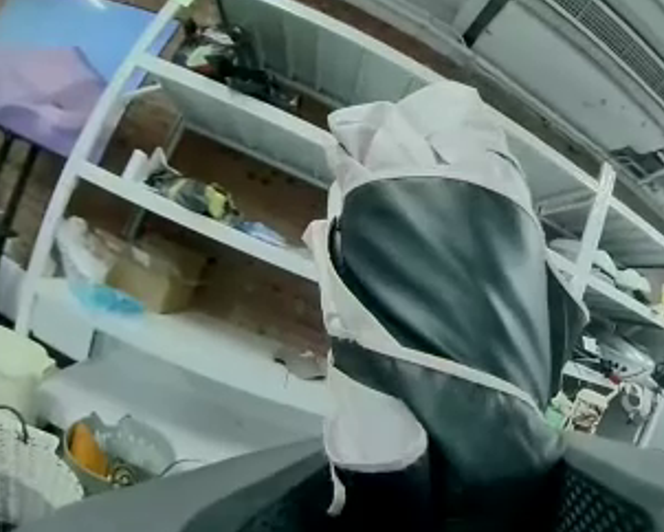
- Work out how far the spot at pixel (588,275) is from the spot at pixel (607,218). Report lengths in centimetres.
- 50.1 cm.
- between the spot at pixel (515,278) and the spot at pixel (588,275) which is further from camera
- The spot at pixel (588,275).
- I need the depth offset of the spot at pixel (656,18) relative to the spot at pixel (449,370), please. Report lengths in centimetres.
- 88.5 cm.
